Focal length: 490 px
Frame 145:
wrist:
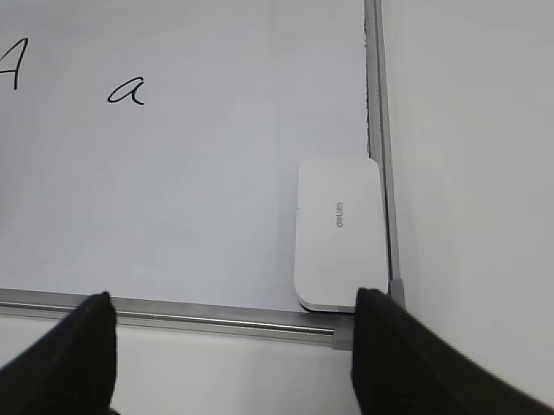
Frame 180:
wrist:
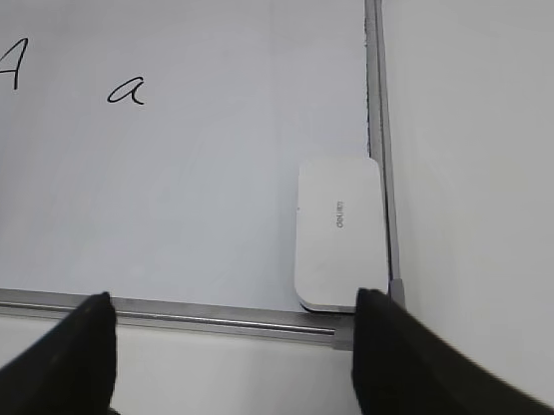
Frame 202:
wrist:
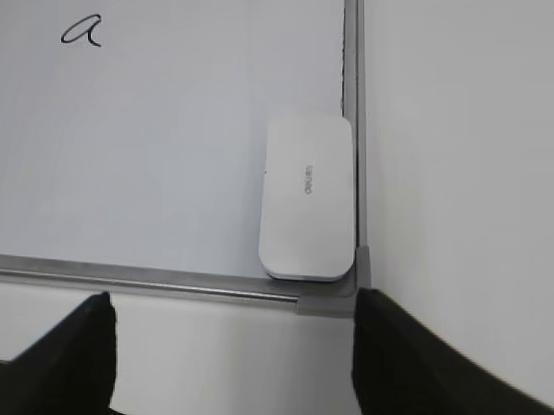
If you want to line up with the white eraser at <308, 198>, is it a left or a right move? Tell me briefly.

Going by the photo, right.

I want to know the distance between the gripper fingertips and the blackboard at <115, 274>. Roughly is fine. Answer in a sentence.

The fingertips are 10 inches from the blackboard at <115, 274>.

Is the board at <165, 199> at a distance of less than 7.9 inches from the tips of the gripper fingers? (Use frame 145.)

No.

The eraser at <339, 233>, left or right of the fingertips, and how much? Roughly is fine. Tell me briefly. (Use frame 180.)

3 inches to the right, roughly.

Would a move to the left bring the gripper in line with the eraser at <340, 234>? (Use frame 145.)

No.

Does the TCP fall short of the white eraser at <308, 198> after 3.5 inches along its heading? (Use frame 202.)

Yes.

